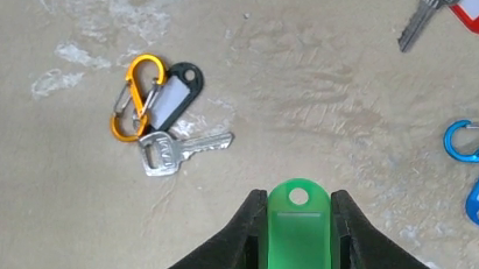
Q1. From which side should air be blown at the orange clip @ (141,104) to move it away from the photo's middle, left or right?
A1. right

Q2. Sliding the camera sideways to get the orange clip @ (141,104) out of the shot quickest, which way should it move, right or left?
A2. right

